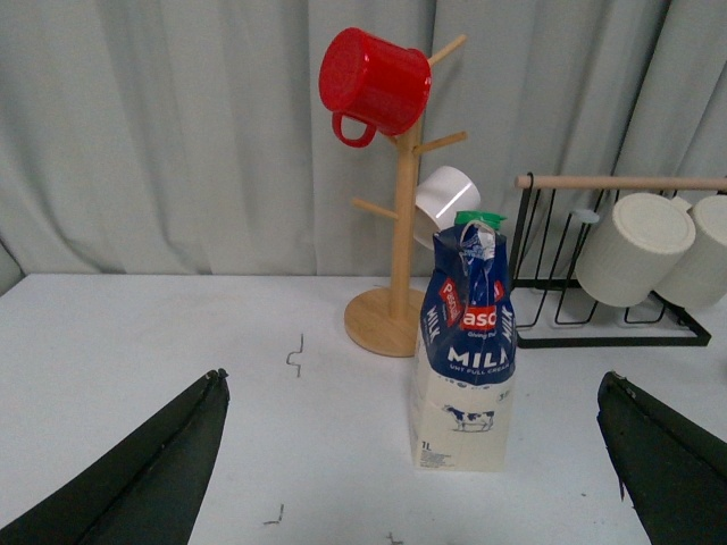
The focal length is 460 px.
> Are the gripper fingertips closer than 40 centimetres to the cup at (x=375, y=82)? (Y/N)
Y
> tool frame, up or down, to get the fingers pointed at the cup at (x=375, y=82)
up
